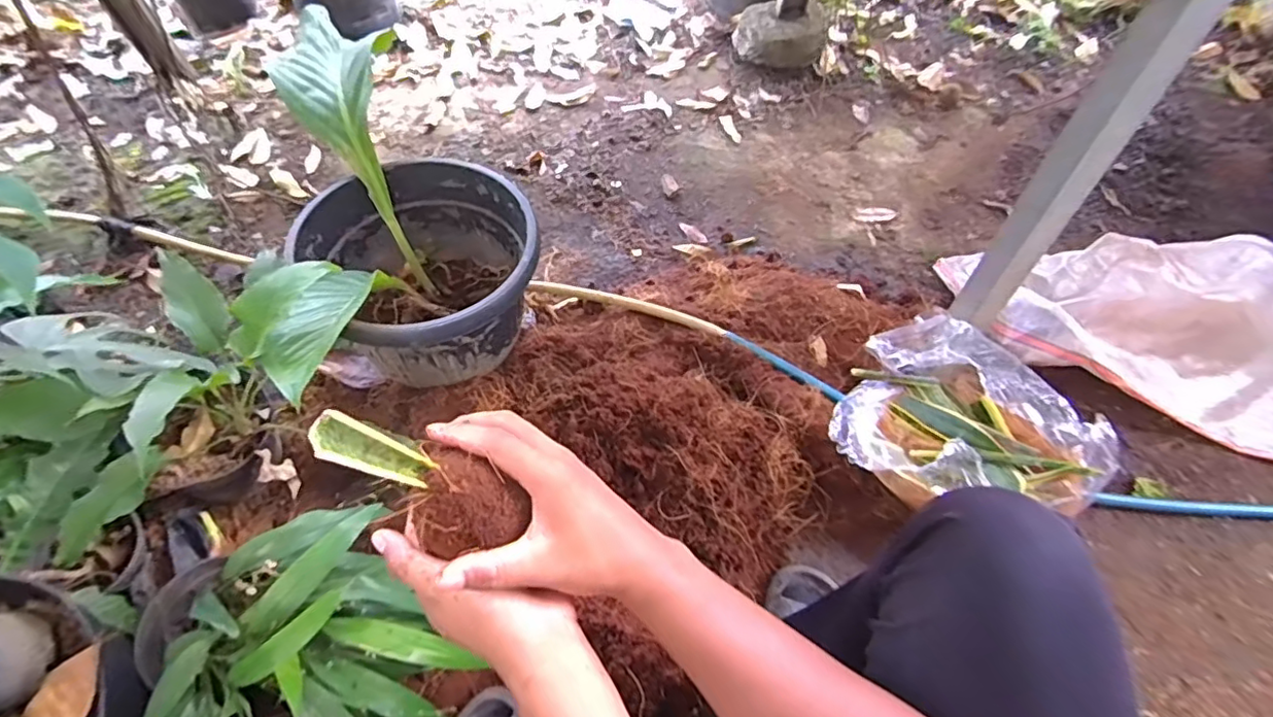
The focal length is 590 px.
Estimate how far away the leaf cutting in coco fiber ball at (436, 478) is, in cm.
34.4
